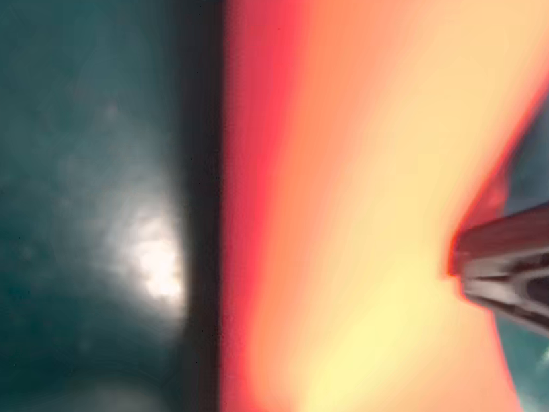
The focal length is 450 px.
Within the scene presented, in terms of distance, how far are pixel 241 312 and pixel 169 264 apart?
0.68 inches

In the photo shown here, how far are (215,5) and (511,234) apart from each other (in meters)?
0.09

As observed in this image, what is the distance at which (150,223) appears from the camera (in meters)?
0.07

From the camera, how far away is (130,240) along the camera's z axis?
0.243 feet

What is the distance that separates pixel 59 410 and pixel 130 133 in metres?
0.04

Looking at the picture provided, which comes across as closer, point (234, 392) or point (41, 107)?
point (41, 107)

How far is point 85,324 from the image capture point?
7.5 cm

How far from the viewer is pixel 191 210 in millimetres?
78

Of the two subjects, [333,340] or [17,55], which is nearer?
[17,55]

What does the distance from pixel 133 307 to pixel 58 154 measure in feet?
0.09

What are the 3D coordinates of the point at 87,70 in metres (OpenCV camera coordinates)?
(-0.025, -0.017, 0.063)

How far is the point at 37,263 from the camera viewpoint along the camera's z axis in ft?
0.22

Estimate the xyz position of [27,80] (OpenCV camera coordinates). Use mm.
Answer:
(-31, -15, 60)

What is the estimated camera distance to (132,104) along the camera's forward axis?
0.07 metres

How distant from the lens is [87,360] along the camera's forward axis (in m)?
0.08

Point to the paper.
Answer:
(364, 115)

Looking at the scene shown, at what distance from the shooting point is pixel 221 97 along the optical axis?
74mm
